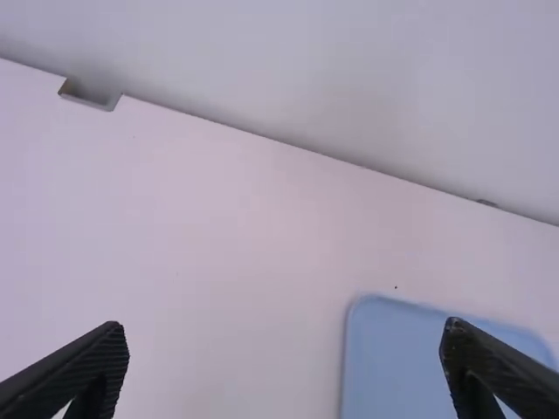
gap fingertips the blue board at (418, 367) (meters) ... 0.335
